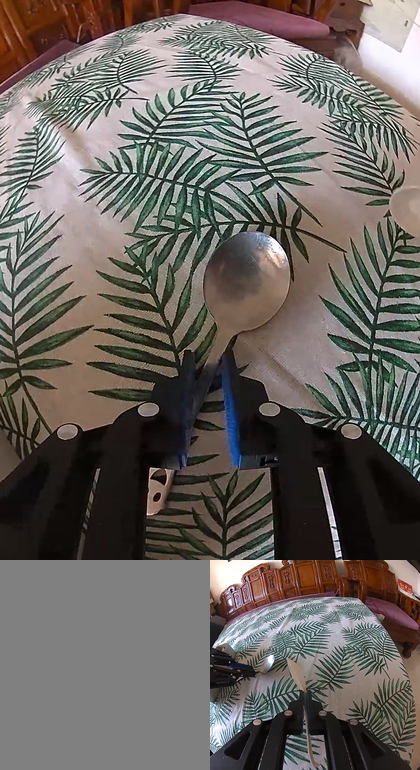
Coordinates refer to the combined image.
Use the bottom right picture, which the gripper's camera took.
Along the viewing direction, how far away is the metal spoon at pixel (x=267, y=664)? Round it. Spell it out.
Twenty-one centimetres.
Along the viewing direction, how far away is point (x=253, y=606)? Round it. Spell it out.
One hundred ten centimetres.
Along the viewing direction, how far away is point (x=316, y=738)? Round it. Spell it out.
Twelve centimetres.
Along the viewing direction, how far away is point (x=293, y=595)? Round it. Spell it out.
One hundred centimetres.
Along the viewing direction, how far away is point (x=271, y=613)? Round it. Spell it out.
Forty-four centimetres.
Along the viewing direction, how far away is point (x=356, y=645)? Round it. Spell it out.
Twenty-three centimetres.
